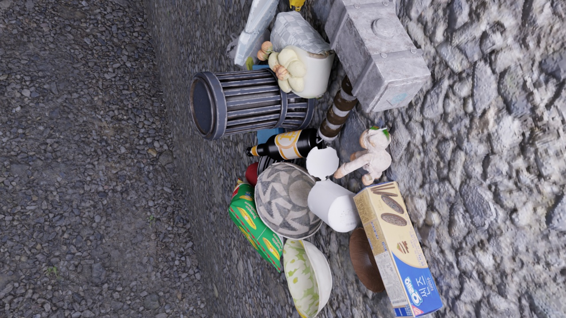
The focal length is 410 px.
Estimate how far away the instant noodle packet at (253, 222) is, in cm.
104.6
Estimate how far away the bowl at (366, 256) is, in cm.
72.7
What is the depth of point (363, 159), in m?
0.620
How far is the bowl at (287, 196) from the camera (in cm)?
91.2
